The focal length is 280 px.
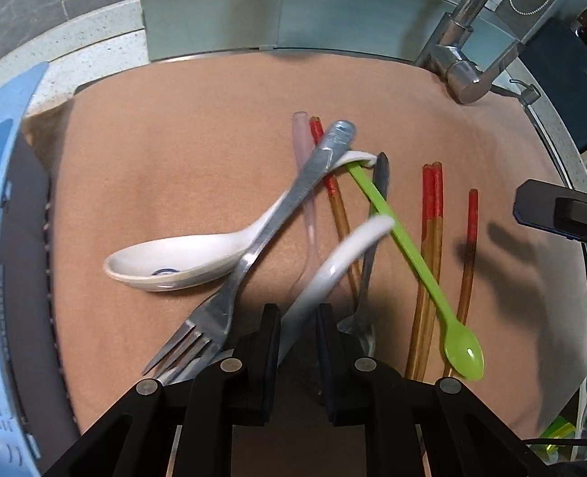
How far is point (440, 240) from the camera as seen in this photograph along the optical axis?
0.551 ft

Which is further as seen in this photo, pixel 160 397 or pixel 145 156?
pixel 145 156

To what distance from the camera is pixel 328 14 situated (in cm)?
22.1

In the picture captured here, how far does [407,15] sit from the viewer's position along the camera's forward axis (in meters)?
0.222

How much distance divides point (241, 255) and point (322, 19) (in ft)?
0.863

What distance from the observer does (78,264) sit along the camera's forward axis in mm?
135

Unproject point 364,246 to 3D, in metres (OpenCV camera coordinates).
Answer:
(0.037, 0.004, 0.140)

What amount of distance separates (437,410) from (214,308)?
0.366 ft

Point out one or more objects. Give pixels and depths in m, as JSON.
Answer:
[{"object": "fork", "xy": [268, 229], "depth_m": 0.144}, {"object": "white spoon", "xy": [335, 266], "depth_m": 0.132}]

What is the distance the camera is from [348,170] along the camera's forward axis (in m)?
0.173

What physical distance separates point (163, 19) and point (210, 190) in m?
0.200

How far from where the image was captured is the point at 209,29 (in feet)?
0.691

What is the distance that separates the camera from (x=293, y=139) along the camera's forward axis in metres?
0.177

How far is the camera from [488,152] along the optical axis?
21.3 centimetres

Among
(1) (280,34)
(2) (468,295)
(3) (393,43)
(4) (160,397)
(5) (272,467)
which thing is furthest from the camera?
(3) (393,43)

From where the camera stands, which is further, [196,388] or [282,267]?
[282,267]

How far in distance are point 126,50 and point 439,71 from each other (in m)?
0.359

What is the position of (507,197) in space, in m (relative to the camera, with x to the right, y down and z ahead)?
(0.198, -0.038, 0.200)
